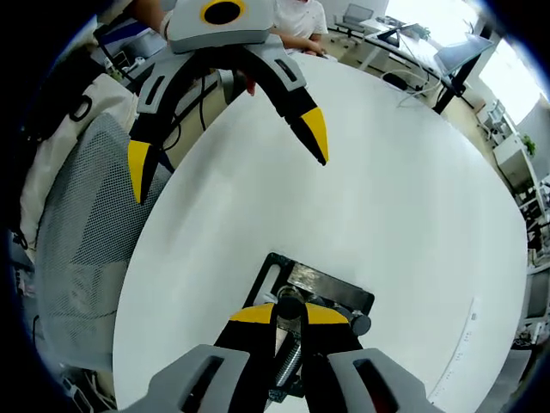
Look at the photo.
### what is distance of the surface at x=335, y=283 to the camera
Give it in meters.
0.156m.

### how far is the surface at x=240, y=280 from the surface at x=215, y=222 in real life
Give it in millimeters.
77mm.

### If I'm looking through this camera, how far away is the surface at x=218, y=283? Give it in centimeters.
19.4cm.

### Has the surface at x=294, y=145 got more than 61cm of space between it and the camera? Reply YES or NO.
NO.

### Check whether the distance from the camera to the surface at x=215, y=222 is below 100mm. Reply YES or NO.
NO.

